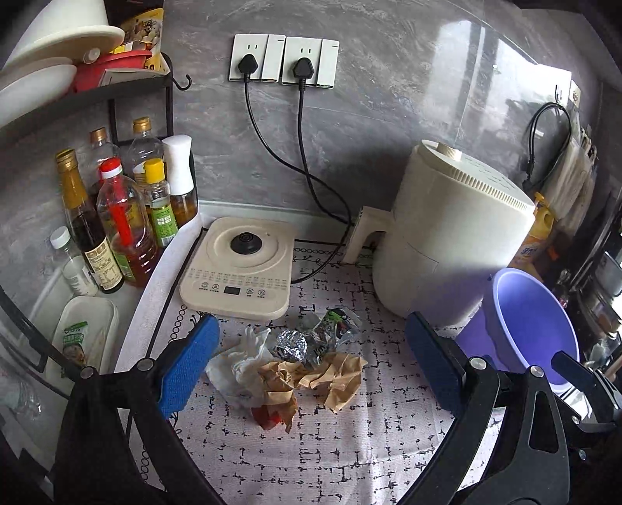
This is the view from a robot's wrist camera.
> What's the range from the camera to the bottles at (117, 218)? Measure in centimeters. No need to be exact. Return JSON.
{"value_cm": 25}
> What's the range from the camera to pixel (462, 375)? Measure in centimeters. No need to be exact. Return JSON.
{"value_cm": 6}
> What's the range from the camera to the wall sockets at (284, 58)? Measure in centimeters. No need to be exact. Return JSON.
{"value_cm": 29}
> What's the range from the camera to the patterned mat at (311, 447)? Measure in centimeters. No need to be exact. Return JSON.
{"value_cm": 21}
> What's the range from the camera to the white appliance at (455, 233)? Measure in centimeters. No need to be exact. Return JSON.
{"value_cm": 25}
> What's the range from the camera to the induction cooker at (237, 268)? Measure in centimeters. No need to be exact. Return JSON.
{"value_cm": 37}
